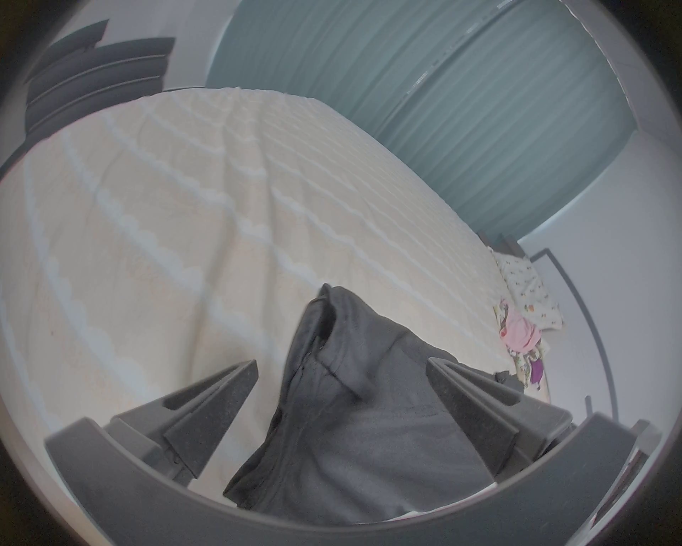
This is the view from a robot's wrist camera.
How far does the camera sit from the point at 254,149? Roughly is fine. 23 cm
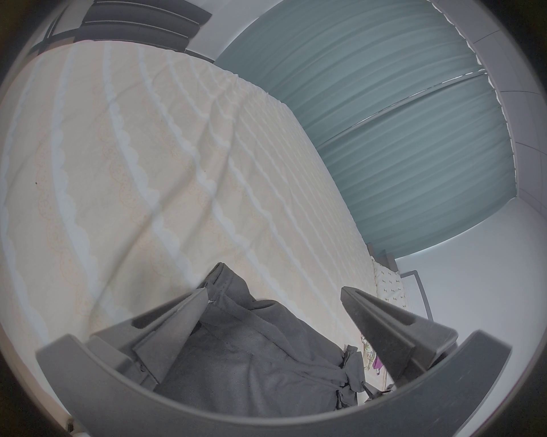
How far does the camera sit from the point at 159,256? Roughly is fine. 12 cm
